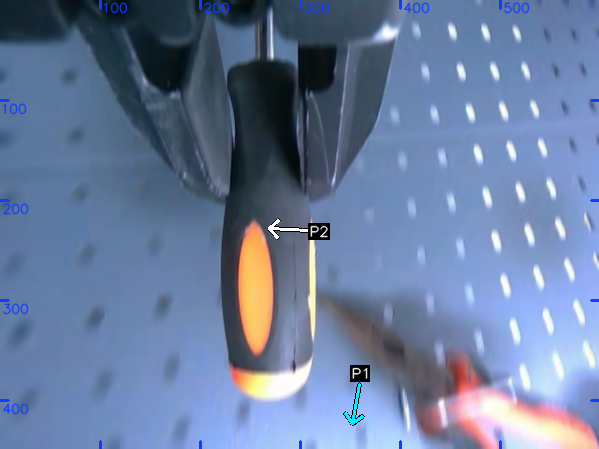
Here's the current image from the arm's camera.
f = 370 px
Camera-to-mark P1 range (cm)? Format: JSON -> {"estimate_cm": 15.0}
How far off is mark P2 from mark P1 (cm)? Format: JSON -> {"estimate_cm": 10.8}
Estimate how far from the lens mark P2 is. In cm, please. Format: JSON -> {"estimate_cm": 8.5}
